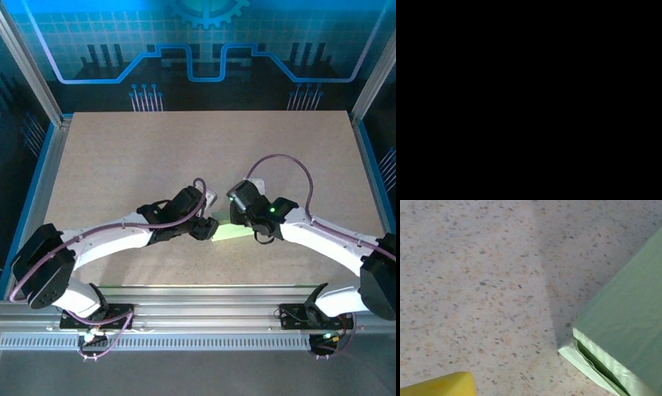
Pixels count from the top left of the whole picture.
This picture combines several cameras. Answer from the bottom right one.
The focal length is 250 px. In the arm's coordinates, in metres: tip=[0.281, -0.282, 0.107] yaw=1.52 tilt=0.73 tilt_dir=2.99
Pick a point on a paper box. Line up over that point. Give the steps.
Paper box: pixel (659, 307)
Going straight down, the gripper lands at: (547, 372)
Offset right in the picture ≈ 0.033 m
Offset up in the picture ≈ 0.026 m
Picture right, in the arm's axes = (cos(yaw), sin(yaw)) = (cos(1.52), sin(1.52)) = (0.051, 0.999)
Picture up, in the arm's axes = (-sin(yaw), cos(yaw)) = (-0.999, 0.051)
Move = offset right × picture right + offset up × picture up = 0.033 × (0.051, 0.999) + 0.026 × (-0.999, 0.051) = (-0.024, 0.034) m
Goal = tip + move = (0.281, -0.282) + (-0.024, 0.034) = (0.257, -0.248) m
Distance to move = √((-0.024)² + 0.034²) = 0.042 m
Already lined up (within 0.02 m)? 0.042 ≥ 0.02, so no
